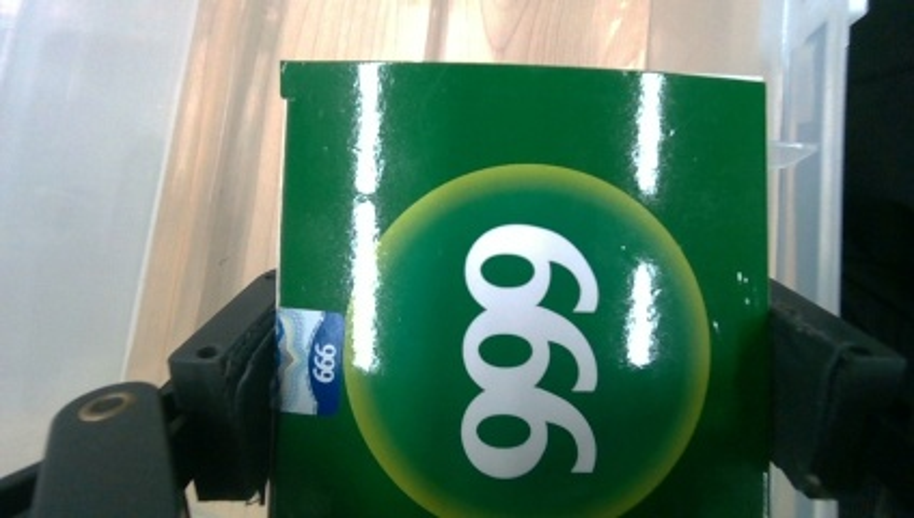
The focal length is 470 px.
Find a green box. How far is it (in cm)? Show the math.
Pixel: (524, 273)
Endpoints: (281, 290), (766, 290)
Apparent size = 766 - 281 = 485 px
Physical size ~ 7.6 cm
Distance = focal length * physical size / apparent size = 470 * 7.6 / 485 = 7.4 cm
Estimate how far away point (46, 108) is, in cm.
21.3
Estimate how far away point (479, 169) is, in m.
0.073
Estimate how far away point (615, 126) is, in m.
0.072
